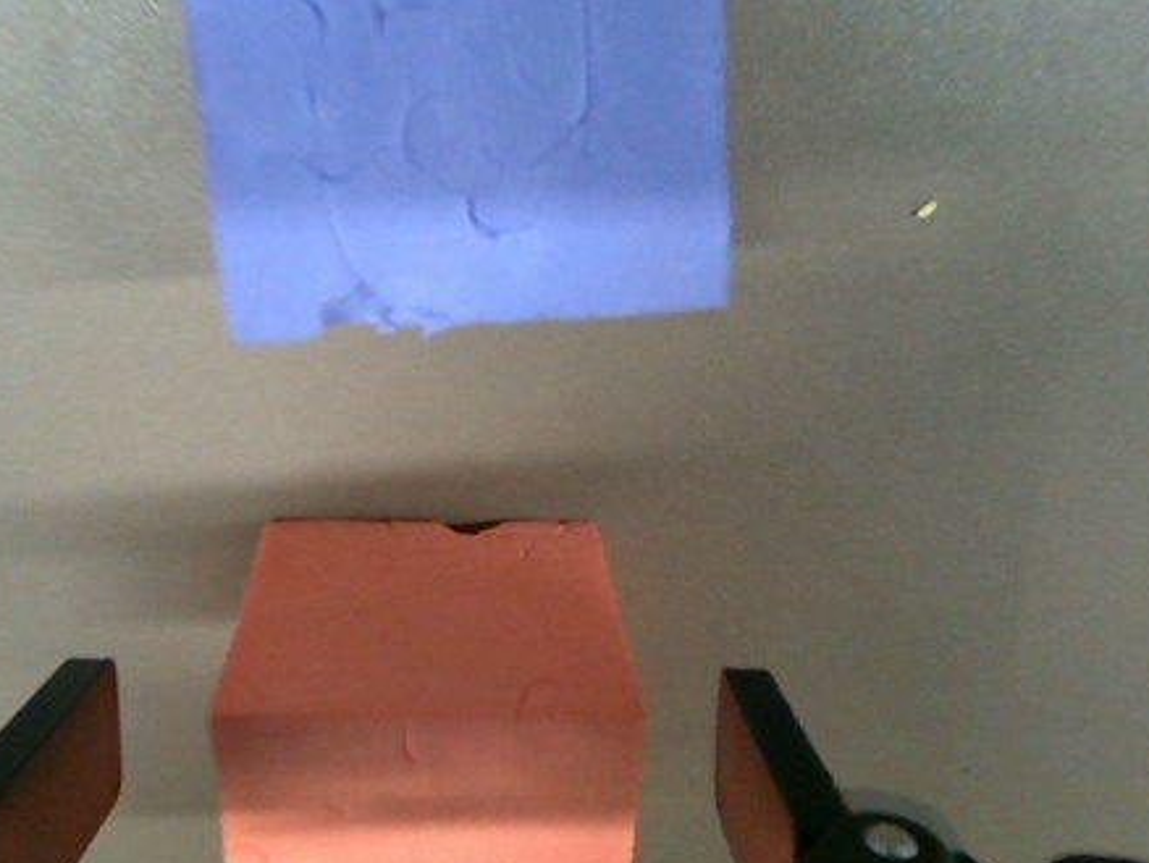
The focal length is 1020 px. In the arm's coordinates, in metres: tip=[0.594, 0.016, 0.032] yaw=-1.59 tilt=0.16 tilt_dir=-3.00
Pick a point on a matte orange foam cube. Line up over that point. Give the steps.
Matte orange foam cube: pixel (426, 727)
Where the gripper would land: (419, 726)
Gap right in the image ≈ 0.003 m
Gap up in the image ≈ 0.014 m
Image right, in the arm's axes = (cos(yaw), sin(yaw)) = (cos(-1.59), sin(-1.59)) = (-0.019, -1.000)
Image up, in the arm's axes = (-sin(yaw), cos(yaw)) = (1.000, -0.019)
Move = gap right × image right + gap up × image up = 0.003 × (-0.019, -1.000) + 0.014 × (1.000, -0.019) = (0.014, -0.003) m
Goal = tip + move = (0.594, 0.016) + (0.014, -0.003) = (0.608, 0.013) m
Length of the move = √(0.014² + (-0.003)²) = 0.014 m
Already lined up (within 0.02 m)? 0.014 < 0.02, so yes
